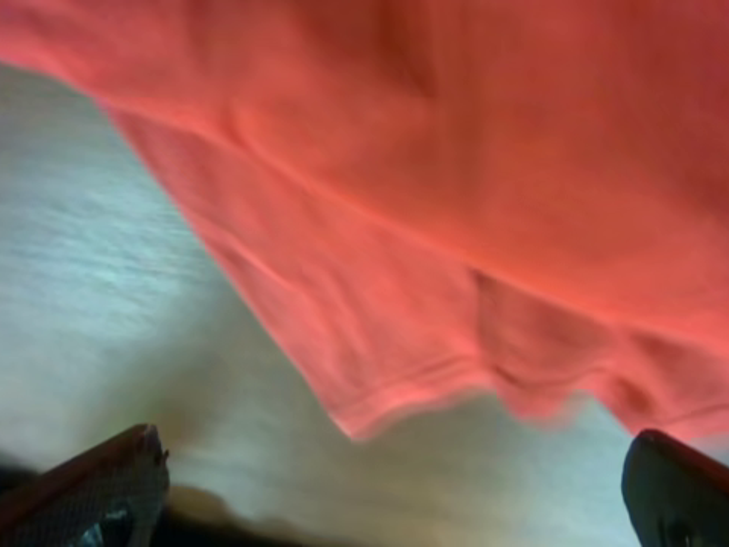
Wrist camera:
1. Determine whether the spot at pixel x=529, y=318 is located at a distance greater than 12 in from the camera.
No.
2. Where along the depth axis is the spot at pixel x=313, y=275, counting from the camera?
7 in.
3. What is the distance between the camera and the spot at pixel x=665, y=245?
6 in.
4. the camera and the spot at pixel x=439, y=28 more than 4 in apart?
Yes.
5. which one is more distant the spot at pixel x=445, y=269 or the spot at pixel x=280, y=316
The spot at pixel x=280, y=316.
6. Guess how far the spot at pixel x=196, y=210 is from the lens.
7 in.
